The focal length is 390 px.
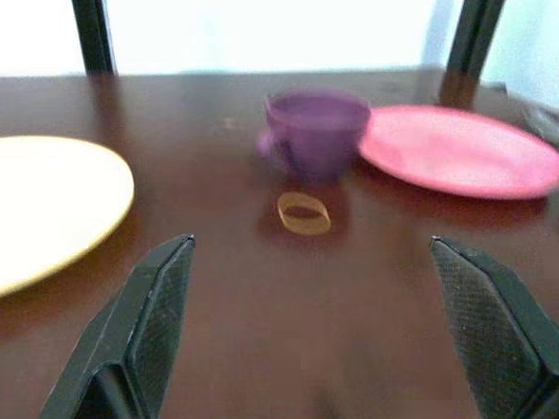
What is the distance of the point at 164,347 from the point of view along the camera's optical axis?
0.082 metres

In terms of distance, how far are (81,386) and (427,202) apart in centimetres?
32.8

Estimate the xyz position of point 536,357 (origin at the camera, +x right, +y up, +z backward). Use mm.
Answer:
(44, -25, -67)

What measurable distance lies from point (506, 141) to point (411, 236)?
222 millimetres

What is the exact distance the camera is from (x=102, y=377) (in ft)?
0.210

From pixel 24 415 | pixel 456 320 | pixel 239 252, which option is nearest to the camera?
pixel 456 320

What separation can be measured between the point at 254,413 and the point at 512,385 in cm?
13.9

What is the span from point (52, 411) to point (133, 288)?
0.026 meters

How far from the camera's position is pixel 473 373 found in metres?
0.089

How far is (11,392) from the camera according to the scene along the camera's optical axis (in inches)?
7.25

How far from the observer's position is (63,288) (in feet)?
0.775

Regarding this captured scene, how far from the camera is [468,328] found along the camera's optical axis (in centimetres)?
9.1

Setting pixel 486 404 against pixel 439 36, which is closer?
pixel 486 404

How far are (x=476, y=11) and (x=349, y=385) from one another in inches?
34.86

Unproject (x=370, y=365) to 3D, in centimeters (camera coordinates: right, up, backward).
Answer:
(4.8, -8.2, -20.5)

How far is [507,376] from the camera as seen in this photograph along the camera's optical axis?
7.5cm

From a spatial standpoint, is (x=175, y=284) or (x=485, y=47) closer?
(x=175, y=284)

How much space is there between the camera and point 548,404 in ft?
0.225

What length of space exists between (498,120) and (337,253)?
39.0cm

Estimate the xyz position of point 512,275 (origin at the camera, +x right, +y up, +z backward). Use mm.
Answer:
(50, -14, -84)

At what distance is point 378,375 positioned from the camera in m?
0.200

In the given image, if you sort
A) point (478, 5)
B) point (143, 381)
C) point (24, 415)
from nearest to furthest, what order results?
point (143, 381)
point (24, 415)
point (478, 5)

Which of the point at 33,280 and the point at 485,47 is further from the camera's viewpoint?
the point at 485,47
